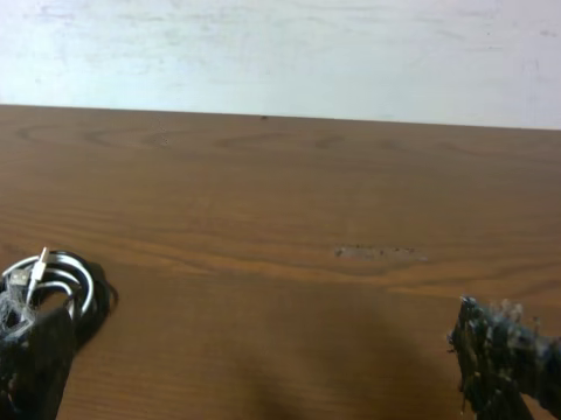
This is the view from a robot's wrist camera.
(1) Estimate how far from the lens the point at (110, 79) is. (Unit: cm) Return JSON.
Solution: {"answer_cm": 57.9}
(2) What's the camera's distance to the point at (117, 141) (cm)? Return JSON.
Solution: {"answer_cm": 51.0}
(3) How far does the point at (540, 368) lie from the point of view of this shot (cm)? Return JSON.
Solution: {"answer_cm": 7.1}
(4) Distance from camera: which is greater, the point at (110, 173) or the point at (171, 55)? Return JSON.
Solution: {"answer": "point at (171, 55)"}
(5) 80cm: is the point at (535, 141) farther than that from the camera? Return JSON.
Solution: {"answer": false}
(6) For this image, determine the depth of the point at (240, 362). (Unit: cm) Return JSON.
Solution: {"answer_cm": 25.2}
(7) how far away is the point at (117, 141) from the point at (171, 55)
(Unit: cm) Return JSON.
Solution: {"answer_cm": 15.4}
